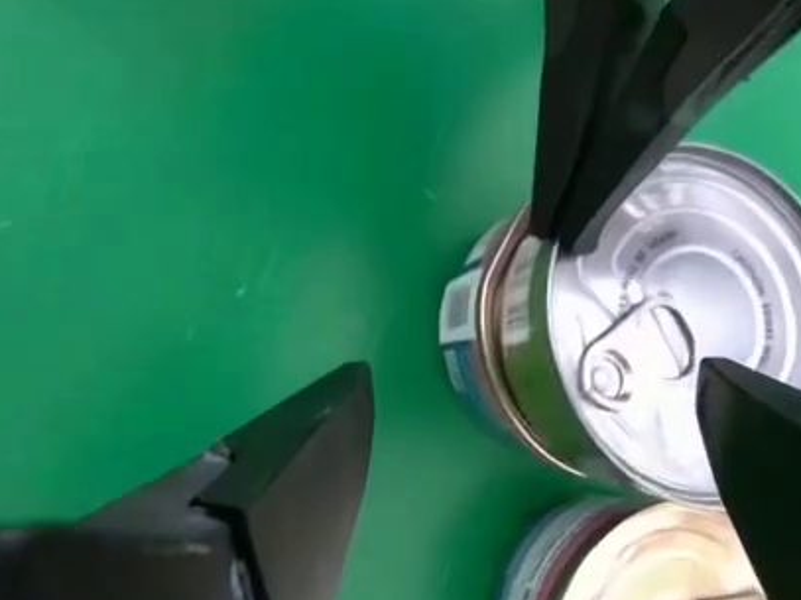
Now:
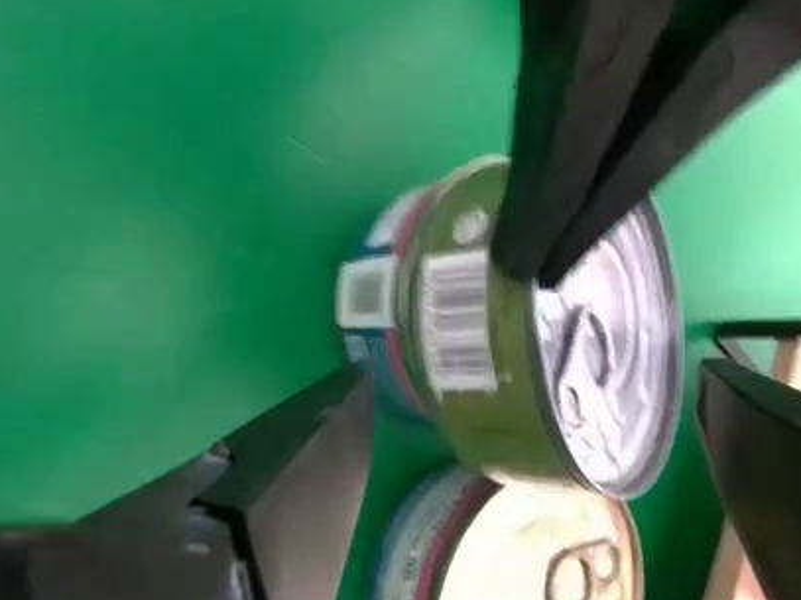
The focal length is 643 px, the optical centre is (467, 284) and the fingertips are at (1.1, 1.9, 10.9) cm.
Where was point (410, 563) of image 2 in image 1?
[526, 595]
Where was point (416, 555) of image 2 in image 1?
[531, 587]
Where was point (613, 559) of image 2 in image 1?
out of view
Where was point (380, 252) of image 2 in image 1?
[473, 267]
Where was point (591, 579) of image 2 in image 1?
out of view
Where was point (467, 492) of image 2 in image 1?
[588, 522]
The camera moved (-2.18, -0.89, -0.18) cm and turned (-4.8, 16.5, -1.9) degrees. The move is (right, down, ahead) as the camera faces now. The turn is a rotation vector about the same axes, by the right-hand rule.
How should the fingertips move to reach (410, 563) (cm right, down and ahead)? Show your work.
Match in image 1: (526, 595)
Lens distortion: small
Without the rotation = (526, 595) rotated by (4.8, -16.5, 1.9) degrees = (331, 534)
Parallax in x = 331 - 410 = -79 px
Pixels from centre = 331 - 467 = -136 px
Depth = (focal length × move right - pixels from centre × move ahead) / parallax = (643 × (-2.18) - (-136) × (-0.18)) / (-79) = (-1401.74 - 24.48) / (-79) = -1426.22 / (-79) = 18.1 cm
Right of the camera = (x - centre x) × depth / focal length = (410 - 467) × 18.1 / 643 = -1.6 cm
Down from the camera = (y - centre y) × depth / focal length = (563 - 284) × 18.1 / 643 = 7.9 cm
Offset = (right, down, depth) - fingertips = (-1.6, 7.9, 18.1) - (1.1, 1.9, 10.9) = (-2.7, 6.0, 7.2) cm
Between the fingers? no
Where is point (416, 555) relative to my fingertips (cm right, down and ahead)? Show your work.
Match in image 1: (531, 587)
Lens distortion: small
Without the rotation = (531, 587) rotated by (4.8, -16.5, 1.9) degrees = (336, 526)
Parallax in x = 336 - 416 = -80 px
Pixels from centre = 336 - 467 = -131 px
Depth = (focal length × move right - pixels from centre × move ahead) / parallax = (643 × (-2.18) - (-131) × (-0.18)) / (-80) = (-1401.74 - 23.58) / (-80) = -1425.32 / (-80) = 17.8 cm
Right of the camera = (x - centre x) × depth / focal length = (416 - 467) × 17.8 / 643 = -1.4 cm
Down from the camera = (y - centre y) × depth / focal length = (555 - 284) × 17.8 / 643 = 7.5 cm
Offset = (right, down, depth) - fingertips = (-1.4, 7.5, 17.8) - (1.1, 1.9, 10.9) = (-2.5, 5.6, 6.9) cm
Between the fingers? no
